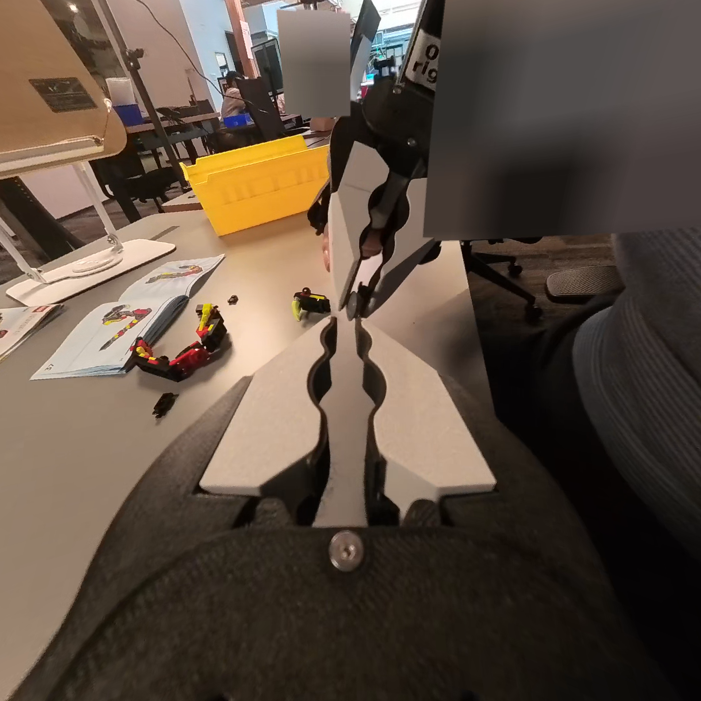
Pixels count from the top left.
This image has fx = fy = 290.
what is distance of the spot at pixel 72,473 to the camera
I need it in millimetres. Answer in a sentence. Looking through the camera, the spot at pixel 72,473 is about 201 millimetres away.
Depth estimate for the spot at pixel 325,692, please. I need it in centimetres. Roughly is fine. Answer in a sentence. In this image, the depth of the spot at pixel 325,692 is roughly 4 centimetres.
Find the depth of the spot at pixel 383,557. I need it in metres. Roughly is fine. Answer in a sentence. From the lens, the spot at pixel 383,557 is about 0.05 metres away.
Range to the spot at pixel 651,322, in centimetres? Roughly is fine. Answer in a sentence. In this image, the depth of the spot at pixel 651,322 is roughly 18 centimetres.
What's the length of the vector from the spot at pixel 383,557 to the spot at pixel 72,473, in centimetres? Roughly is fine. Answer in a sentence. The distance of the spot at pixel 383,557 from the spot at pixel 72,473 is about 25 centimetres.
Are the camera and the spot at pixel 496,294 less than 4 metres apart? yes
